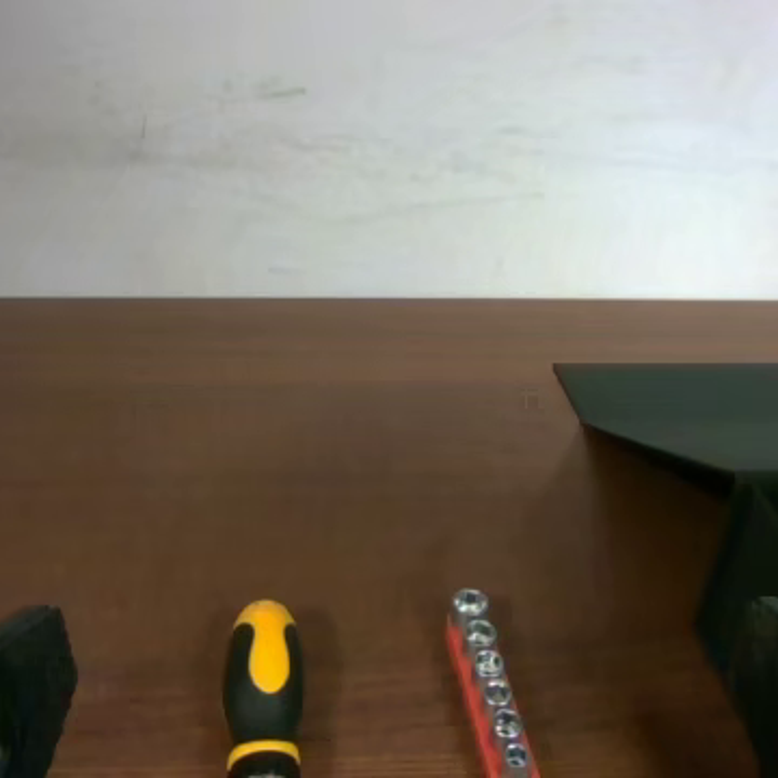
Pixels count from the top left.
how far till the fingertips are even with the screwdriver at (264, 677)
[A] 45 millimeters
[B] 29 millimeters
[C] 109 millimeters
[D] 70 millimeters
C
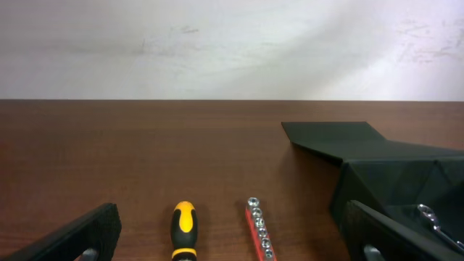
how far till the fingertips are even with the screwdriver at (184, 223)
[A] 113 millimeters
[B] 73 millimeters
A
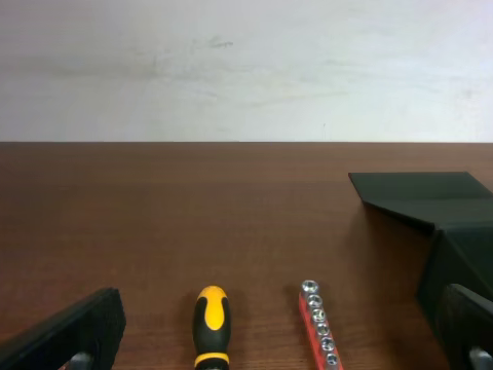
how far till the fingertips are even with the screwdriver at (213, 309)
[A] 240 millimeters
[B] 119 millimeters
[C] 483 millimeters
B
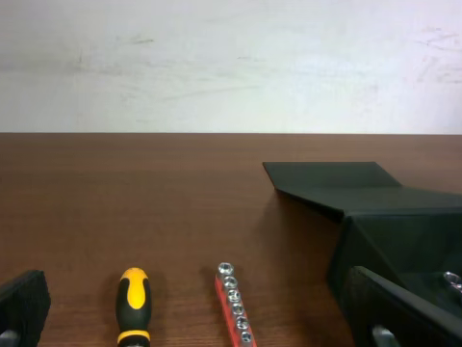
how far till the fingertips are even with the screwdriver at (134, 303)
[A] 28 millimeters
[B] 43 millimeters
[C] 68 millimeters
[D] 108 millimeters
D
